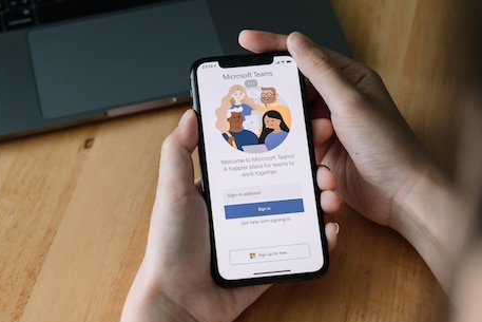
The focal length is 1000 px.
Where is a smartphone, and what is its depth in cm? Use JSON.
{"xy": [258, 169], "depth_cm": 62.4}
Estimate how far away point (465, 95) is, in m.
0.33
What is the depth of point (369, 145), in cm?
63.1
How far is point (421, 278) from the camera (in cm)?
62.6
